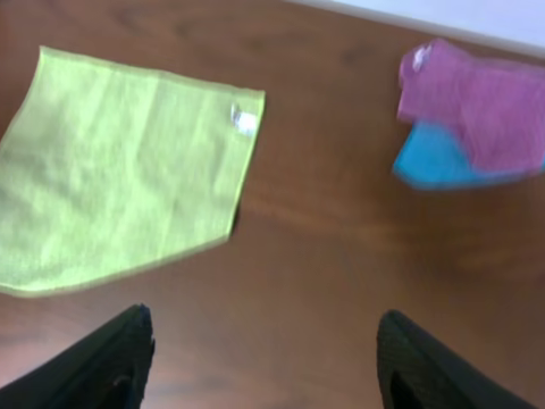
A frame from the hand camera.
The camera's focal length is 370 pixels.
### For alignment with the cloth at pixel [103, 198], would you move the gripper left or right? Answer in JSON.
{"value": "left"}

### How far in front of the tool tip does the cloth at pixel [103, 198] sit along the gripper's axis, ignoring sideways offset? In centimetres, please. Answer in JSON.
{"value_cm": 32.1}

